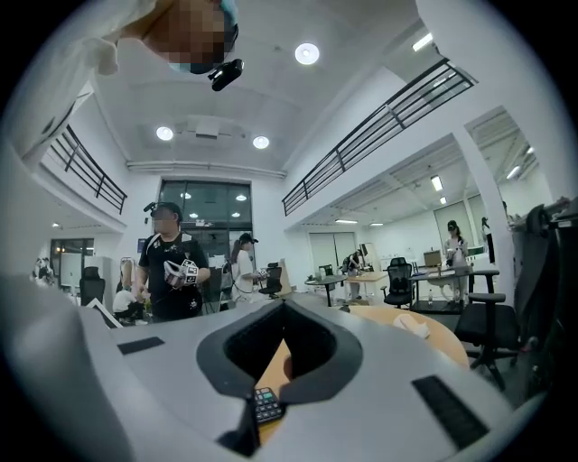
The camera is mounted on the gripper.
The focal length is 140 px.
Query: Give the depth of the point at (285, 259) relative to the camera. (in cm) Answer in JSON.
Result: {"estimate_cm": 485.9}
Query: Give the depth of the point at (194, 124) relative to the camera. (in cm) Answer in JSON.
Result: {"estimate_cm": 284.2}
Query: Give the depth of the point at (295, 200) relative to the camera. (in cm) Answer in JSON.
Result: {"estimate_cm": 464.8}
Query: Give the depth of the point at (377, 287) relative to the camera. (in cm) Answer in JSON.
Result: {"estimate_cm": 247.0}
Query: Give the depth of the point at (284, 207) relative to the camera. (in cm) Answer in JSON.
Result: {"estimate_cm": 533.8}
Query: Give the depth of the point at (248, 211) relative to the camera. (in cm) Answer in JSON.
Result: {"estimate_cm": 495.2}
